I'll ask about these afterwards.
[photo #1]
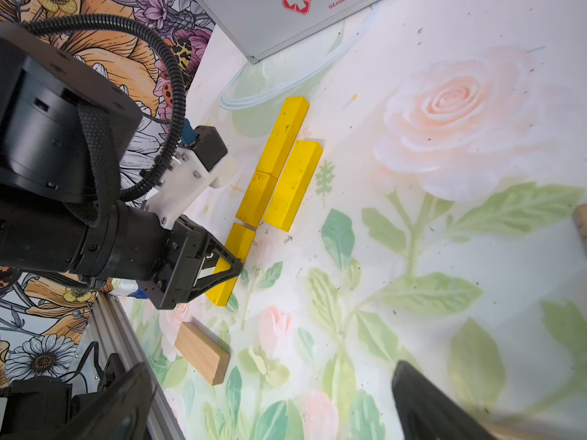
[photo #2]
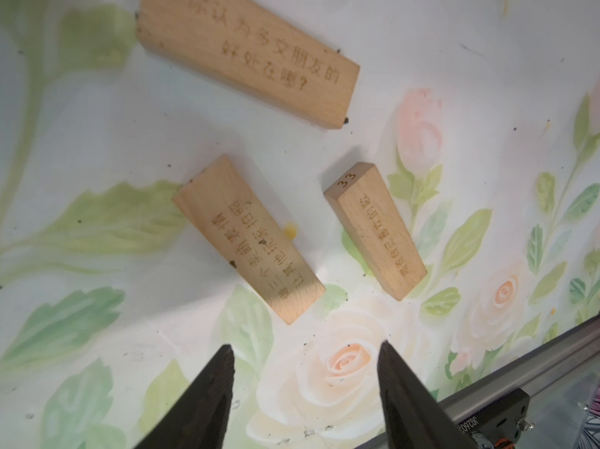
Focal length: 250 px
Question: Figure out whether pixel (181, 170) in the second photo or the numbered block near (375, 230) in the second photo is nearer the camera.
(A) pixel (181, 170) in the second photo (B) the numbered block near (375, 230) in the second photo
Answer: (A) pixel (181, 170) in the second photo

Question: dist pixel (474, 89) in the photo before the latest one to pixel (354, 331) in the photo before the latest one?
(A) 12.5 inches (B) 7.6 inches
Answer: (B) 7.6 inches

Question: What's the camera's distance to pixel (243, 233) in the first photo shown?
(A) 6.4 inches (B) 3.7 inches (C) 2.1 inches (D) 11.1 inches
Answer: (D) 11.1 inches

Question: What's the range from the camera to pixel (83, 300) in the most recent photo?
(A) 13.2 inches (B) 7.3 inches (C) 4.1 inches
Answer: (C) 4.1 inches

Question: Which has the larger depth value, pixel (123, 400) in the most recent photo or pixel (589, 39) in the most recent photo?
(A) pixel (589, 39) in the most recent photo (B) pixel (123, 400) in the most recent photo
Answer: (A) pixel (589, 39) in the most recent photo

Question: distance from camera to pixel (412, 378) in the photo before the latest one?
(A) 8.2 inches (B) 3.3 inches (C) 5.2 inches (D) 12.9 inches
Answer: (B) 3.3 inches

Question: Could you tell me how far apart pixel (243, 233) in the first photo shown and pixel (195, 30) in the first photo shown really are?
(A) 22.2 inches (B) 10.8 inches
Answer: (A) 22.2 inches

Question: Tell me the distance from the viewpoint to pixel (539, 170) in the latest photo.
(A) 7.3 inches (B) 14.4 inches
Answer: (A) 7.3 inches

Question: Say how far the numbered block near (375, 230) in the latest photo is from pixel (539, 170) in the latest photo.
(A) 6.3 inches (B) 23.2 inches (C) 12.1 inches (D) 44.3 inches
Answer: (A) 6.3 inches

